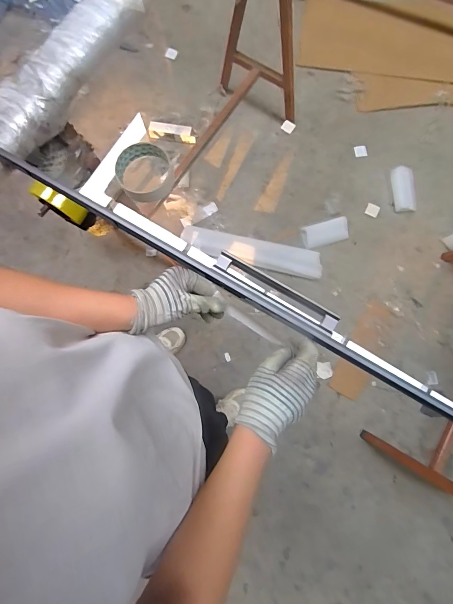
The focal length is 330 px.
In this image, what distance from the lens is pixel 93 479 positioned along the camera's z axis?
214 millimetres

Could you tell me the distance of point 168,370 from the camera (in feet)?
1.290

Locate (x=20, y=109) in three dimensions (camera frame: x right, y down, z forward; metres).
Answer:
(-0.342, -0.320, 0.559)

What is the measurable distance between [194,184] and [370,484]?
1.387 metres

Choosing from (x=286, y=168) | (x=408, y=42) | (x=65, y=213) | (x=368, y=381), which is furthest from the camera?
(x=408, y=42)

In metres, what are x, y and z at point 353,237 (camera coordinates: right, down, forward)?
(0.549, -0.279, 1.438)

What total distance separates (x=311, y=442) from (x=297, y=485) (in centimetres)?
16.2

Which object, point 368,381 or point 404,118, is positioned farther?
point 404,118

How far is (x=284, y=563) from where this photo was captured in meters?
1.204

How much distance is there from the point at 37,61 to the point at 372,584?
1727 millimetres

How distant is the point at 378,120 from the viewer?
1.533 metres

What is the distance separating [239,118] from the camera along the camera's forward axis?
1479 millimetres

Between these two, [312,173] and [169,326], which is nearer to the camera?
[169,326]

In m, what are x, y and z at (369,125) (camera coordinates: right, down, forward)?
(0.657, -0.810, 1.526)

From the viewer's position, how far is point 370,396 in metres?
1.245

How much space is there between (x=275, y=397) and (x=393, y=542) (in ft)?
4.538

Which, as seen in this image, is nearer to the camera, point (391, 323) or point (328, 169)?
point (391, 323)

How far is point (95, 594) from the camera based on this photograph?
185 millimetres

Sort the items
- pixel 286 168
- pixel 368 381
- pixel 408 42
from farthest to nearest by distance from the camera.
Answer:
pixel 408 42 > pixel 286 168 > pixel 368 381

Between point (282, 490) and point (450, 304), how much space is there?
3.192 ft

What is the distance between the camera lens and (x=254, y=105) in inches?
56.62

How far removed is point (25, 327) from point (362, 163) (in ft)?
5.254

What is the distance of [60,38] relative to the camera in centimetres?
57.6
